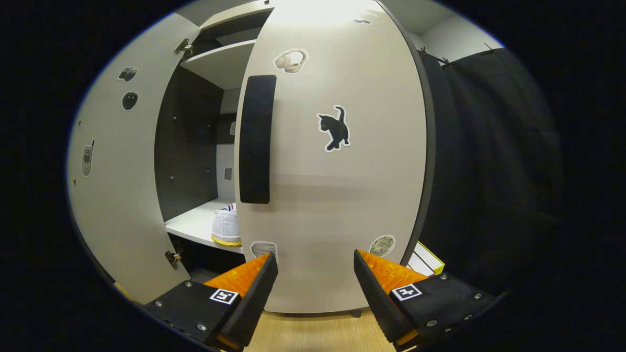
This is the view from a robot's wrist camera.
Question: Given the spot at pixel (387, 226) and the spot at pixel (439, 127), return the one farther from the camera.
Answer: spot at pixel (439, 127)

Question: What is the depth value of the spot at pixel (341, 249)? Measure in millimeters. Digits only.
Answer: 193

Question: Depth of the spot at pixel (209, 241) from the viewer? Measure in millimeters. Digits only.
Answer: 223

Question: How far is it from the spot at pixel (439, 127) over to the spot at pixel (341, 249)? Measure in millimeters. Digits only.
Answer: 715

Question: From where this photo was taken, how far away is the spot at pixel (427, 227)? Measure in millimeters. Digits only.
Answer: 594

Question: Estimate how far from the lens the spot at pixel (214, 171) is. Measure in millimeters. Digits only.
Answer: 464

